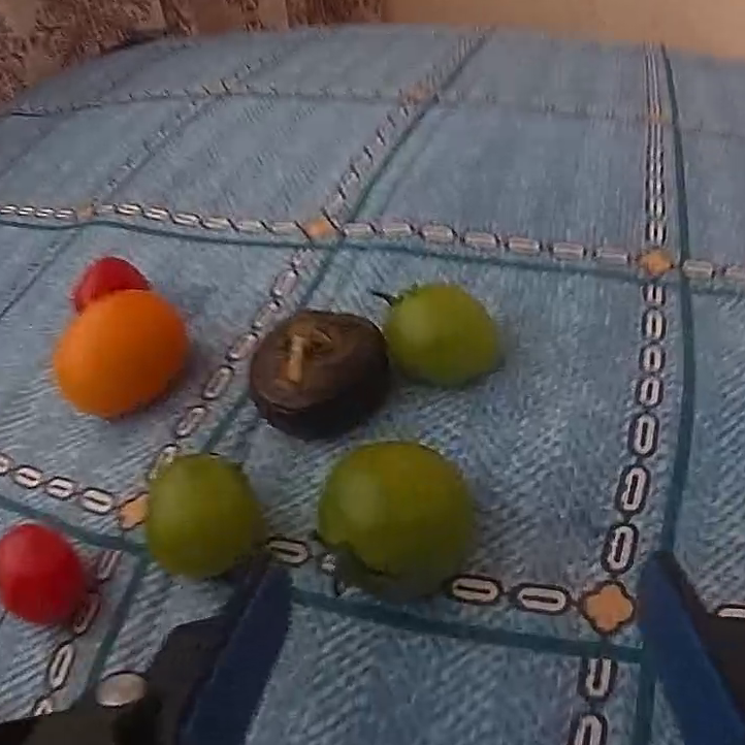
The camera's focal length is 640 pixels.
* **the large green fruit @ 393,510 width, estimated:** 1.3 inches
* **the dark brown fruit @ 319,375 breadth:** 1.5 inches
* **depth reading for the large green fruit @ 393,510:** 5.0 inches
